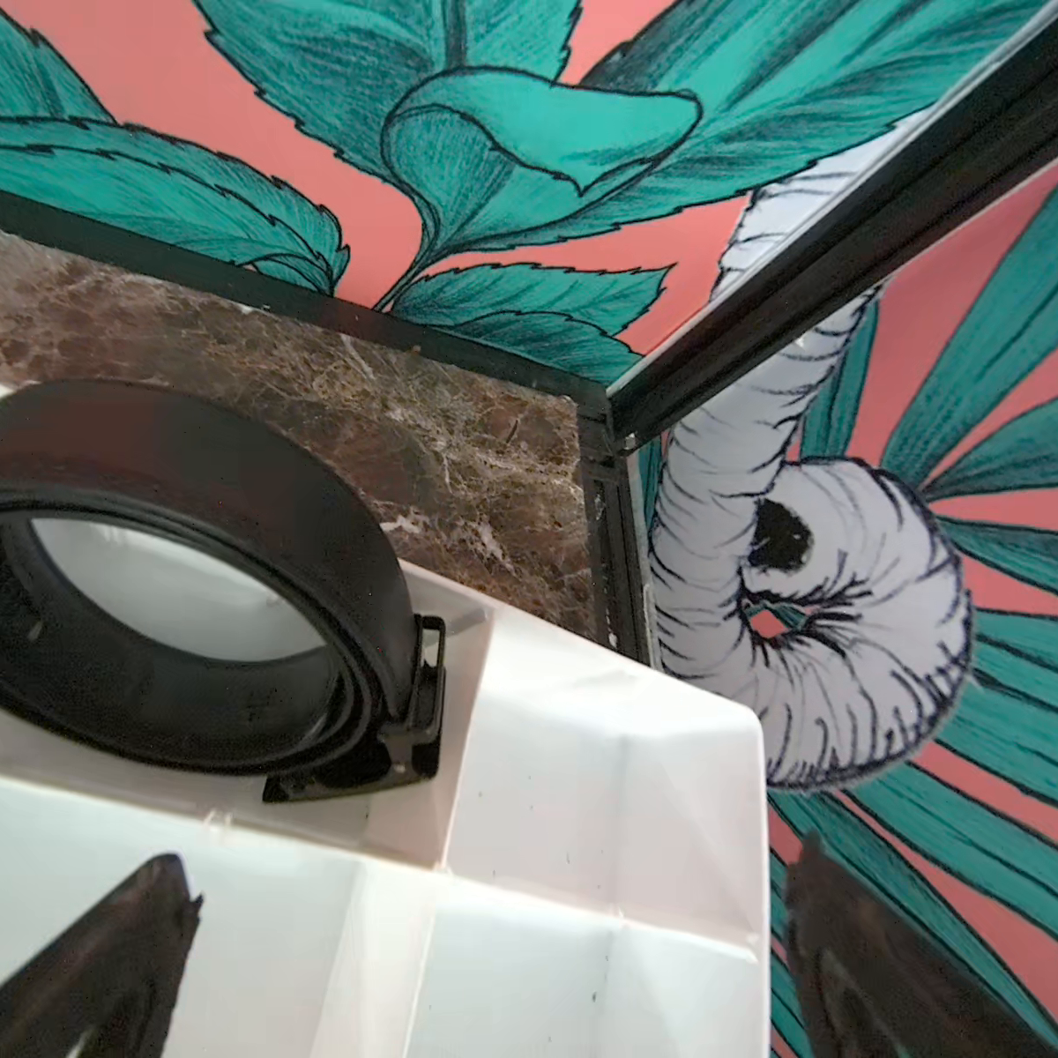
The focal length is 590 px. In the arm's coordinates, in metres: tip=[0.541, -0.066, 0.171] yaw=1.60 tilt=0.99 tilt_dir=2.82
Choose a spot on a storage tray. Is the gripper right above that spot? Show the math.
Storage tray: at (607, 761)
Where the gripper would land: (298, 855)
Error right in the picture ≈ 0.127 m
Error up in the picture ≈ 0.035 m
Picture right, in the arm's axes = (cos(yaw), sin(yaw)) = (cos(1.60), sin(1.60)) = (-0.029, 1.000)
Picture up, in the arm's axes = (-sin(yaw), cos(yaw)) = (-1.000, -0.029)
Move = error right × picture right + error up × picture up = 0.127 × (-0.029, 1.000) + 0.035 × (-1.000, -0.029) = (-0.039, 0.126) m
Target = tip + move = (0.541, -0.066) + (-0.039, 0.126) = (0.502, 0.060) m
Length of the move = √((-0.039)² + 0.126²) = 0.132 m
Lined up (within 0.02 m)? 0.132 ≥ 0.02, so no
